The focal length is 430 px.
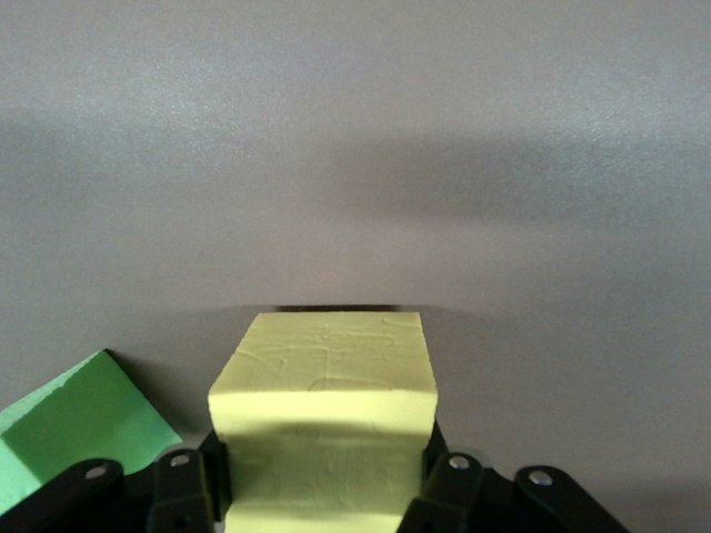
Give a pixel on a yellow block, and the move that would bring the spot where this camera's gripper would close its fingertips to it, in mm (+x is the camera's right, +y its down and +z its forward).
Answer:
[323, 401], offset (1, -28, -50)

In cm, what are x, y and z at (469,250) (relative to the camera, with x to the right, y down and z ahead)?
(4.5, -0.9, 17.7)

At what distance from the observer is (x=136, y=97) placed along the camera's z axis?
0.529 feet

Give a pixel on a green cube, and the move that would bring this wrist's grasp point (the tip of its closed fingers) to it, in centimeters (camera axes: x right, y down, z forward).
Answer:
(70,422), offset (-9.5, -0.7, -0.8)

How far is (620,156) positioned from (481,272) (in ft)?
0.228

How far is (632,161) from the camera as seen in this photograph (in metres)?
0.167

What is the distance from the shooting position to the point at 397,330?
0.151 meters

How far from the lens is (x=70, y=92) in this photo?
16.1 cm

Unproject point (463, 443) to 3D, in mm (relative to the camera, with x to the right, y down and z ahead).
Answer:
(50, 82, 203)

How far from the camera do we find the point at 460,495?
0.097 m

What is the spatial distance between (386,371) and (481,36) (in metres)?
0.124

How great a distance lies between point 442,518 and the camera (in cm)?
8.5

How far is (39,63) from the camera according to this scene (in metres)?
0.158

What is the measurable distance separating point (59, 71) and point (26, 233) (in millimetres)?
66

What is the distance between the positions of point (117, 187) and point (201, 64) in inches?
2.31

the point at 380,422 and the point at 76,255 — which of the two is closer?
the point at 380,422

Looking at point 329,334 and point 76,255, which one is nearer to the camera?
point 329,334

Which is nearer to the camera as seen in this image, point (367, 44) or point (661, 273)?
point (367, 44)

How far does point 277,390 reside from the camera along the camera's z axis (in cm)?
11.6
